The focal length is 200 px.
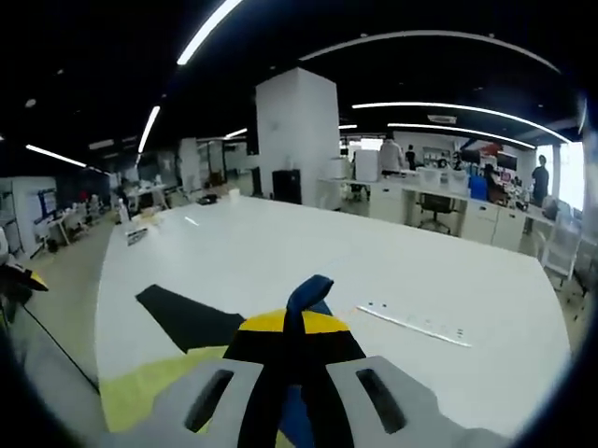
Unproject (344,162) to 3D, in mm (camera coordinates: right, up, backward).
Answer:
(642, 817, -2458)

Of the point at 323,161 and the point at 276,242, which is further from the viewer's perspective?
the point at 323,161

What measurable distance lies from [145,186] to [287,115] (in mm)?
4655

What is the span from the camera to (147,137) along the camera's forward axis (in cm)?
421.7

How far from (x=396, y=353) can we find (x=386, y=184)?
2117mm

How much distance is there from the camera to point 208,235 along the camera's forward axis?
2.800 ft

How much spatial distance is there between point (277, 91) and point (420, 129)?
516.7cm

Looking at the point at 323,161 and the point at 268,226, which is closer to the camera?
the point at 268,226

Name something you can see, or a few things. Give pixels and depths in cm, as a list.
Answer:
- blue sleeve (308, 293): 12.4 cm
- grey sleeve (182, 316): 36.9 cm

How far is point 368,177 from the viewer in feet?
7.37

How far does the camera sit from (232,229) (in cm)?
91.6

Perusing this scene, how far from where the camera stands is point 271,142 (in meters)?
3.05

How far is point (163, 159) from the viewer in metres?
4.85

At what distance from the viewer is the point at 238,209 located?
1.26 m

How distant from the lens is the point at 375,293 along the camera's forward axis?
43.6 cm

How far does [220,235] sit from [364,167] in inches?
77.73

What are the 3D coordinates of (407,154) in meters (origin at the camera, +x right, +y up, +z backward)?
(3.564, 2.237, -5.259)

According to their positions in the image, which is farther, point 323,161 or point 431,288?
point 323,161
